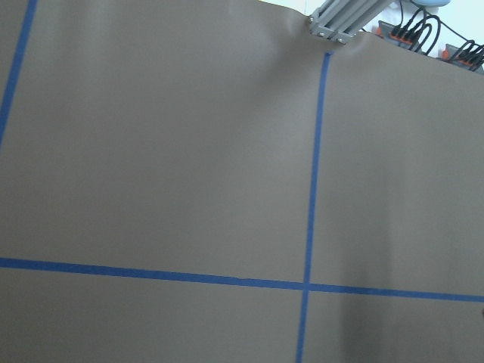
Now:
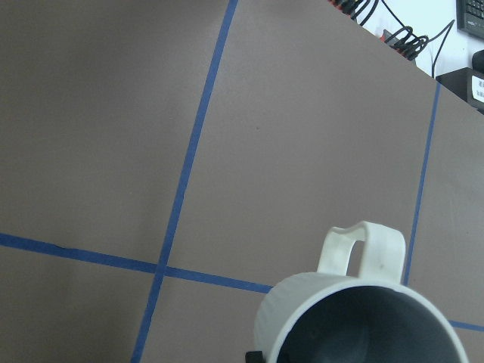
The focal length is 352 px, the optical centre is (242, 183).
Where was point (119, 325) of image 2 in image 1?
[326, 335]
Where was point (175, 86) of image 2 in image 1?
[324, 151]
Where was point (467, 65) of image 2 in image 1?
out of view
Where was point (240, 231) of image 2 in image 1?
[394, 250]
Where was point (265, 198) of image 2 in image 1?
[407, 220]
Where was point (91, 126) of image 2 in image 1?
[277, 196]
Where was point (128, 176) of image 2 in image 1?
[308, 225]
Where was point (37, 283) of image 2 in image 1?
[270, 312]
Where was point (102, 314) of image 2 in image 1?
[313, 328]
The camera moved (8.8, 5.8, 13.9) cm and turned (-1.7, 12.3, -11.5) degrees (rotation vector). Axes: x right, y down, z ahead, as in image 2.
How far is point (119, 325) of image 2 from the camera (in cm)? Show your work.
Same point in image 1: (326, 335)
Lens distortion: small
Corrected for the turn = (326, 335) rotated by (1.7, -12.3, 11.5) degrees = (219, 326)
Disparity in x = 219 - 119 = 100 px
Pixels from centre = 219 - 242 = -23 px
Depth = (focal length · move right - pixels from centre · move ahead) / disparity = (352 · 8.8 - (-23) · 13.9) / 100 = (3097.6 - (-319.7)) / 100 = 3417.3 / 100 = 34.2 cm
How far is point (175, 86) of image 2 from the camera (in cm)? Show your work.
Same point in image 1: (324, 151)
Lens distortion: small
Corrected for the turn = (324, 151) rotated by (1.7, -12.3, 11.5) degrees = (253, 151)
Disparity in x = 253 - 175 = 78 px
Pixels from centre = 253 - 242 = 11 px
Depth = (focal length · move right - pixels from centre · move ahead) / disparity = (352 · 8.8 - 11 · 13.9) / 78 = (3097.6 - 152.9) / 78 = 2944.7 / 78 = 37.8 cm
